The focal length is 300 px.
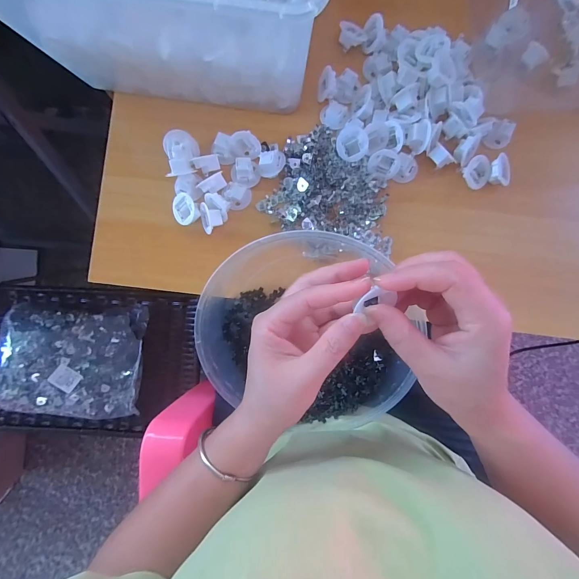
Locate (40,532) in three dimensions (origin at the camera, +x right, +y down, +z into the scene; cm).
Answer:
(-68.8, 67.4, 83.4)

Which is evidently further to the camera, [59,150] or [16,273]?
[16,273]

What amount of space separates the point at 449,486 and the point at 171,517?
204mm

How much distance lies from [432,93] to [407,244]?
164mm

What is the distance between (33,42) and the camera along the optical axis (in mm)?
313

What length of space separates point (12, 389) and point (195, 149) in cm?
45.1

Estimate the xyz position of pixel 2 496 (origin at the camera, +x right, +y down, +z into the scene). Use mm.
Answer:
(-741, 537, 786)

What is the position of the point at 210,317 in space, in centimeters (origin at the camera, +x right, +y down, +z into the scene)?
(-8.2, 3.0, 31.9)

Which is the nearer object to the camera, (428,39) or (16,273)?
(428,39)

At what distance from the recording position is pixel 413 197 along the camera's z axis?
0.337 metres

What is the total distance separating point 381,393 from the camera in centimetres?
33.3

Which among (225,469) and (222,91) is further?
(222,91)

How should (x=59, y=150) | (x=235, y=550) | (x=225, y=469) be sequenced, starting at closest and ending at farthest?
(x=235, y=550), (x=225, y=469), (x=59, y=150)

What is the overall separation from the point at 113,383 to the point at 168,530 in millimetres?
320

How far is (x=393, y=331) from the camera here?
18.3cm

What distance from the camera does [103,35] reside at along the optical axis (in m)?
0.295

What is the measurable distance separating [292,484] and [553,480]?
0.597ft

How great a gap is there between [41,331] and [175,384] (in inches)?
8.47

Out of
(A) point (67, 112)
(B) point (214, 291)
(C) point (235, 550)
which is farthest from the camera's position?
(A) point (67, 112)

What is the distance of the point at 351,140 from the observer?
1.090ft

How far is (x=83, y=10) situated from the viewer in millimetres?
279

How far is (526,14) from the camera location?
1.117ft

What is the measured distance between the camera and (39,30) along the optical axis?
0.304 m
